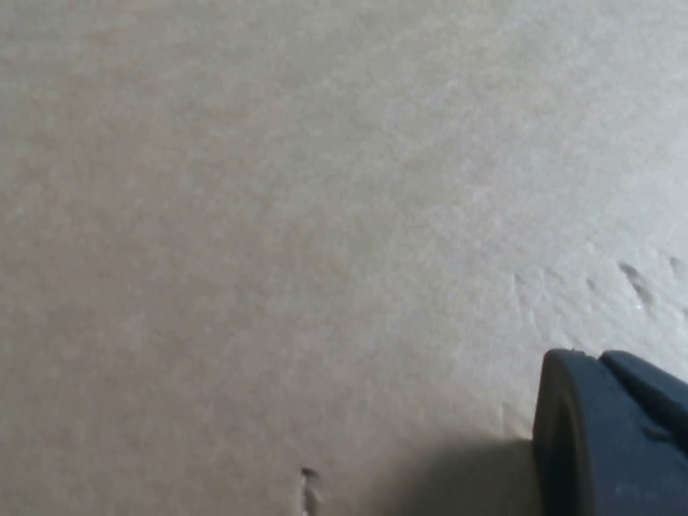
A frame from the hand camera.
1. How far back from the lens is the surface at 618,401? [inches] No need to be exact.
The camera is separated from the surface at 618,401 by 4 in.
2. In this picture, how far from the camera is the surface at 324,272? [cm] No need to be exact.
In this image, the depth of the surface at 324,272 is roughly 14 cm.
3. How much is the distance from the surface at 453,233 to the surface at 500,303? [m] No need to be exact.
The straight-line distance between the surface at 453,233 and the surface at 500,303 is 0.02 m.
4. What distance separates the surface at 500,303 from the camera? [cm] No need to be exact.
The surface at 500,303 is at a depth of 15 cm.
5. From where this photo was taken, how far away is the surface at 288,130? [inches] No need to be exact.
The depth of the surface at 288,130 is 7 in.
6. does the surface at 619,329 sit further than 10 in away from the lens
no
